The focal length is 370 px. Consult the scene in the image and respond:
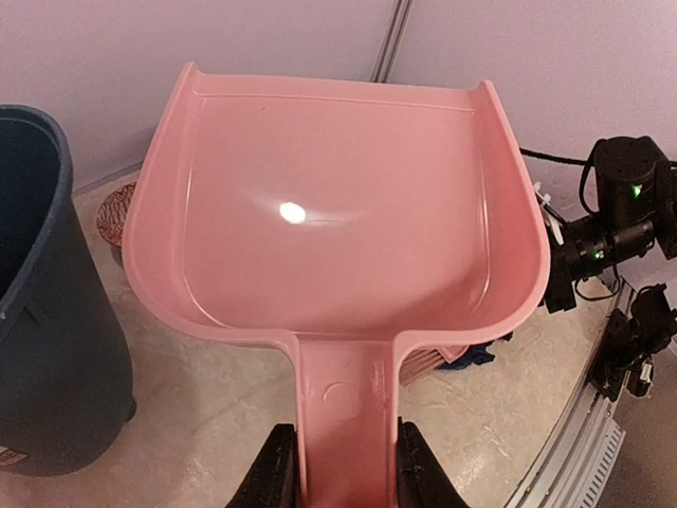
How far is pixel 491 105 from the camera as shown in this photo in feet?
0.481

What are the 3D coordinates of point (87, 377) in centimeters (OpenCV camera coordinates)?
(-17.3, 8.4, 20.7)

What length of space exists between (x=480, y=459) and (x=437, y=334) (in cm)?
38.5

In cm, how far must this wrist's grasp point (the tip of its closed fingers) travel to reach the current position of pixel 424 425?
34.3

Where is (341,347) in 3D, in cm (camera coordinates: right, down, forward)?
(0.0, 2.2, 8.8)

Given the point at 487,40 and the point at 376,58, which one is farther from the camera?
the point at 376,58

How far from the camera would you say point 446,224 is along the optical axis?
0.141 m

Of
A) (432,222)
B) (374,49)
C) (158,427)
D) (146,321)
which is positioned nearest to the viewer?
(432,222)

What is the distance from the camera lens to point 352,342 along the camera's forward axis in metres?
0.088

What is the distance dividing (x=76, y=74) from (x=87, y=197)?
194mm

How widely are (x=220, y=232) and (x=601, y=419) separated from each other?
0.580 metres

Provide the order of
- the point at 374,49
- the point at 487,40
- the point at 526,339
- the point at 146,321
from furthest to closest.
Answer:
1. the point at 374,49
2. the point at 487,40
3. the point at 526,339
4. the point at 146,321

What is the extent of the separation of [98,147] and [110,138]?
2.4 centimetres

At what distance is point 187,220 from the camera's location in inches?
5.30

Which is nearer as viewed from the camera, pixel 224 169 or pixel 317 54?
pixel 224 169

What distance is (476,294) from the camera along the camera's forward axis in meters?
0.133

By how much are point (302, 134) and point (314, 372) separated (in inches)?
3.91

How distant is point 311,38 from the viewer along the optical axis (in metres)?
0.647

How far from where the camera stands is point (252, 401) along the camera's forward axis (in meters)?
0.370

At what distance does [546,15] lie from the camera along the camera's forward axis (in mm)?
519

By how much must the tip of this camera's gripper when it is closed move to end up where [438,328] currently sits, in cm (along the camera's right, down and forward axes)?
(3.3, -2.5, 3.1)

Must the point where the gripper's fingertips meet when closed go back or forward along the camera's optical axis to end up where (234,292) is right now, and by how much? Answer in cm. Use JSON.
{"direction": "forward", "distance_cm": 3.5}

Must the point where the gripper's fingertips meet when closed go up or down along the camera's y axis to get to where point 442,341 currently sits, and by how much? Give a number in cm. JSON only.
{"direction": "up", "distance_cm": 2.9}

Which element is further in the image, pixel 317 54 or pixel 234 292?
pixel 317 54

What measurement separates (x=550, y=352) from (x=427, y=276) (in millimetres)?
471

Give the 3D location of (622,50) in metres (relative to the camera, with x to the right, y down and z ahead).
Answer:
(0.490, -0.353, 0.446)

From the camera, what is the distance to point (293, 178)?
14.3 centimetres
